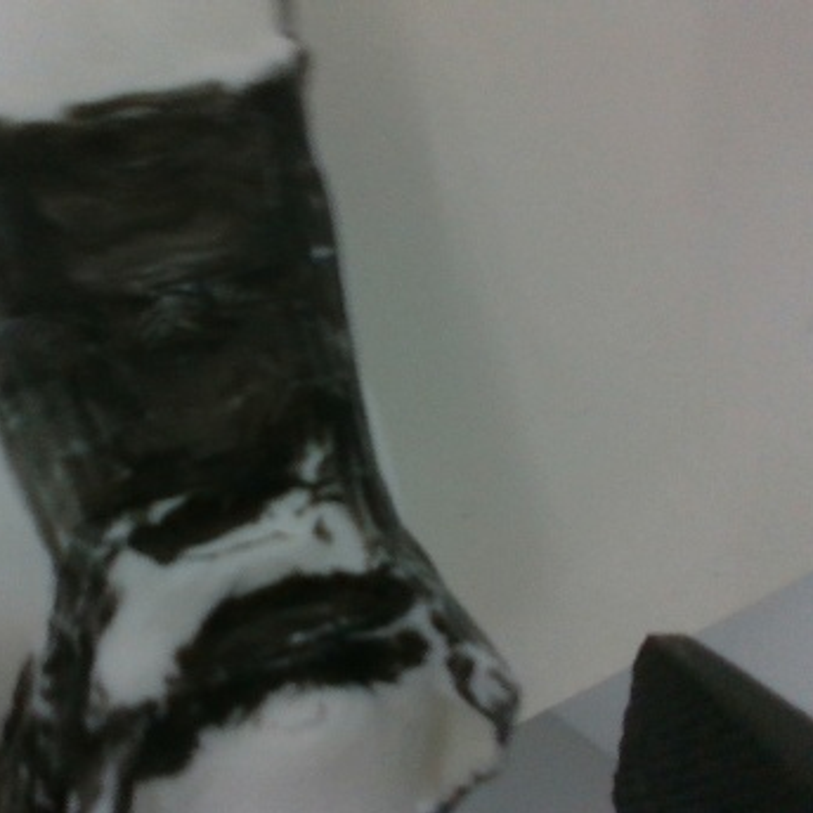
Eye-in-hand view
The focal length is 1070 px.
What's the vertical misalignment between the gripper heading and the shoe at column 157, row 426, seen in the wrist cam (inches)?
1.6 inches up
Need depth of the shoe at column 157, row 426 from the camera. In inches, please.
About 3.5 inches
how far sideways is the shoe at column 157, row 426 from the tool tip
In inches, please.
0.6 inches to the left
